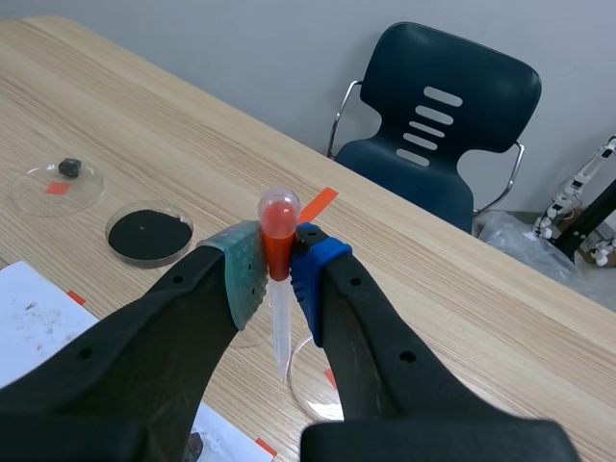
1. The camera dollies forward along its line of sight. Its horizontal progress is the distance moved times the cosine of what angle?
around 45°
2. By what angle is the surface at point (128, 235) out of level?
around 1°
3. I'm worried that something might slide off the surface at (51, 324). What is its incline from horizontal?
around 1°
